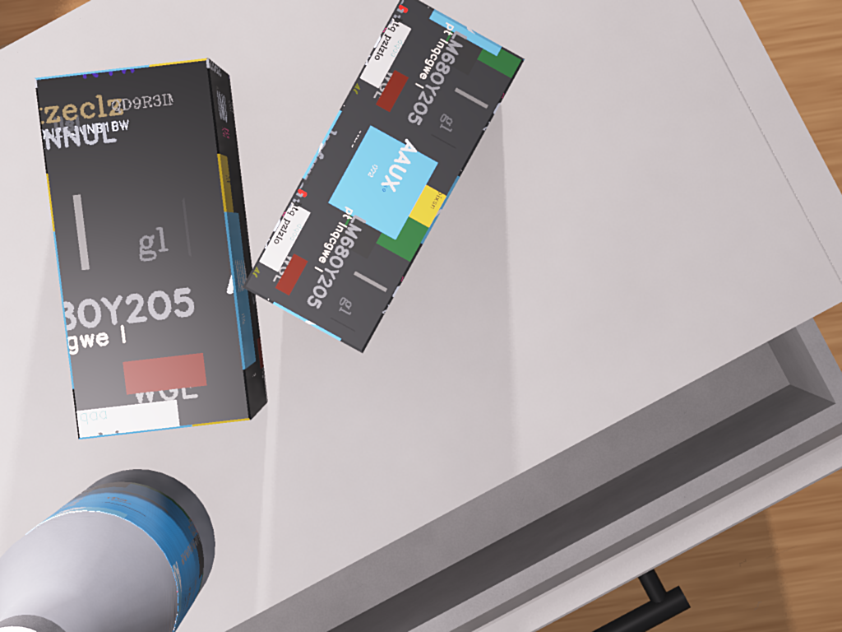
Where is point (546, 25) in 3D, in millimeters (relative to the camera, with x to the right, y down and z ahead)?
(48, -112, 752)

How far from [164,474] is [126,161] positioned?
13.9 cm

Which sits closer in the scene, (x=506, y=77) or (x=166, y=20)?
(x=506, y=77)

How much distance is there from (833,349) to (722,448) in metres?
0.399

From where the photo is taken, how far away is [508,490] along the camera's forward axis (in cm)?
90.3

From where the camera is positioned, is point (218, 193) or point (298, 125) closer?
point (218, 193)

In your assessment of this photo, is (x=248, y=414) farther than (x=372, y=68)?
Yes

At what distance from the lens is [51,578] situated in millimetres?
588

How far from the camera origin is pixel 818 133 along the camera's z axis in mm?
1204

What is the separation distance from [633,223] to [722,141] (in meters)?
0.046

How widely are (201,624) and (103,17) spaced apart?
23.8 cm

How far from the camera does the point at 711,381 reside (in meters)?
0.900

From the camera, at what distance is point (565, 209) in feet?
2.476

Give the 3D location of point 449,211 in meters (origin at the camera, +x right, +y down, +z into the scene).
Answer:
(0.011, -0.040, 0.755)

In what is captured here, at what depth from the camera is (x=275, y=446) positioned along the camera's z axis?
2.490 ft

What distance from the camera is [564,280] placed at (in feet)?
2.480

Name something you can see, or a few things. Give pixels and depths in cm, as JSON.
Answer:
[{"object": "box", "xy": [383, 173], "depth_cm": 57.6}]

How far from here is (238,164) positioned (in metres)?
0.748
